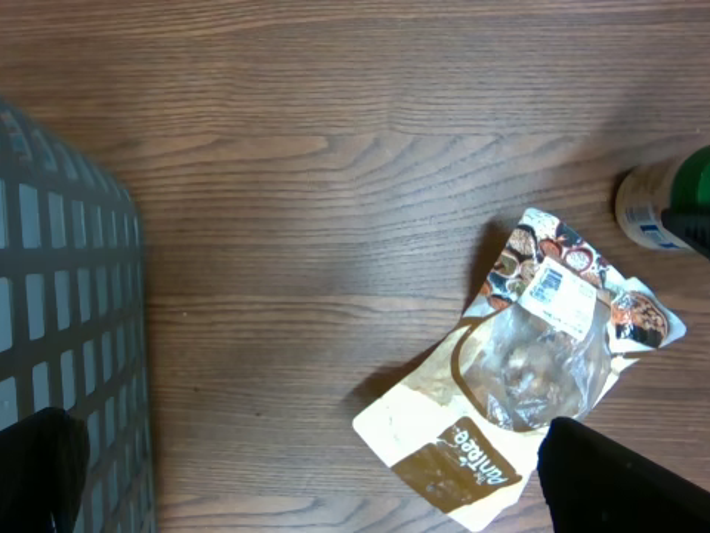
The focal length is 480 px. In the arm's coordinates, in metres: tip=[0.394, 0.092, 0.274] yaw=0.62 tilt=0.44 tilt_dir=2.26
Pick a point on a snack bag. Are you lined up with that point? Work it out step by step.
Snack bag: at (531, 360)
Spot straight below the gripper: (318, 304)
Error right in the image ≈ 0.152 m
Error up in the image ≈ -0.036 m
Image right, in the arm's axes = (cos(yaw), sin(yaw)) = (cos(0.62), sin(0.62)) = (0.814, 0.581)
Image up, in the arm's axes = (-sin(yaw), cos(yaw)) = (-0.581, 0.814)
Move = error right × image right + error up × image up = 0.152 × (0.814, 0.581) + (-0.036) × (-0.581, 0.814) = (0.145, 0.059) m
Goal = tip + move = (0.394, 0.092) + (0.145, 0.059) = (0.539, 0.151) m
Length of the move = √(0.145² + 0.059²) = 0.157 m
Lined up (within 0.02 m)? 0.157 ≥ 0.02, so no
